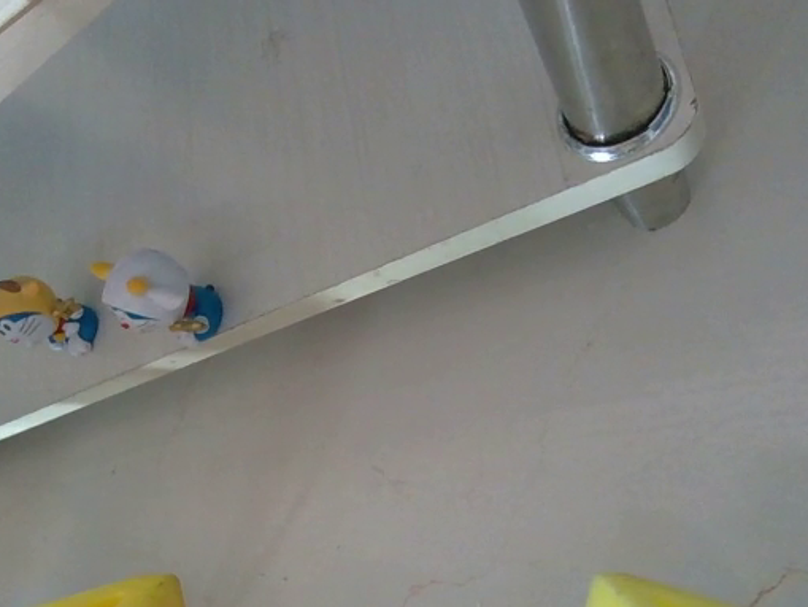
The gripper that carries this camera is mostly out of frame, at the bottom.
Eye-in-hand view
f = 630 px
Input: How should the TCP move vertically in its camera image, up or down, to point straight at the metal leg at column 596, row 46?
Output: up
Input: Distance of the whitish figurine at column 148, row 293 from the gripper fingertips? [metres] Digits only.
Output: 0.147
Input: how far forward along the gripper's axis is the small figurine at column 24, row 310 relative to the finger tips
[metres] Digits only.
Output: 0.168
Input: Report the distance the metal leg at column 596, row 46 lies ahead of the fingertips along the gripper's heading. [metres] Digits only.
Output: 0.083
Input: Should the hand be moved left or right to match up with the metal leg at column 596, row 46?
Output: right
